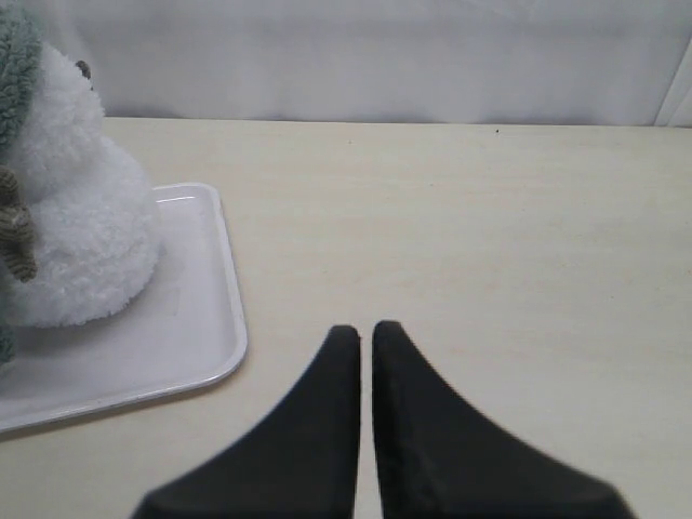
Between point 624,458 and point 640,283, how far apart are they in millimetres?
171

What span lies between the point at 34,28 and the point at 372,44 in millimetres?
414

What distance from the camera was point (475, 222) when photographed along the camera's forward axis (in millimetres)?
498

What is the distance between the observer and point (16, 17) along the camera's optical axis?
289 mm

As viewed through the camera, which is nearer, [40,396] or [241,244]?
[40,396]

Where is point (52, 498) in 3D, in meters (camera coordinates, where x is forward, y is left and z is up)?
(0.281, 0.153, -0.137)

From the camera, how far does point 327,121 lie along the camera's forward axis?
69.8 centimetres

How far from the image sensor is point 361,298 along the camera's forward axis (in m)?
0.409

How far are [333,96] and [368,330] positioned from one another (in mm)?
386

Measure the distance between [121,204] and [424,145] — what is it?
0.382 metres

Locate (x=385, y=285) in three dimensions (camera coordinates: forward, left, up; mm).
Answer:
(422, -32, -38)

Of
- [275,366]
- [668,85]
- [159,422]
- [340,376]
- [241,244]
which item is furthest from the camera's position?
[668,85]

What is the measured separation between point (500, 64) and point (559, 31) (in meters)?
0.072

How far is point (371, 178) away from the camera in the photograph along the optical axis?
1.856 feet

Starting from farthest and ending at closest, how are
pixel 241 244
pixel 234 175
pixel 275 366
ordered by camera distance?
pixel 234 175 → pixel 241 244 → pixel 275 366

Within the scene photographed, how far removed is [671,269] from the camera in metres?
0.441

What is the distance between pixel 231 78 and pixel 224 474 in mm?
663

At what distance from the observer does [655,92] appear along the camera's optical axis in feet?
2.161

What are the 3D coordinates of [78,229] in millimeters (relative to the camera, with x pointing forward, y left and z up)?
(318, 158, 5)

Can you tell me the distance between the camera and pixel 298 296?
41.1 centimetres

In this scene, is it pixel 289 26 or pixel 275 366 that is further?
pixel 289 26

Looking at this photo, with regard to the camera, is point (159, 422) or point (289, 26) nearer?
point (159, 422)

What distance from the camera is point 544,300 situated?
409mm
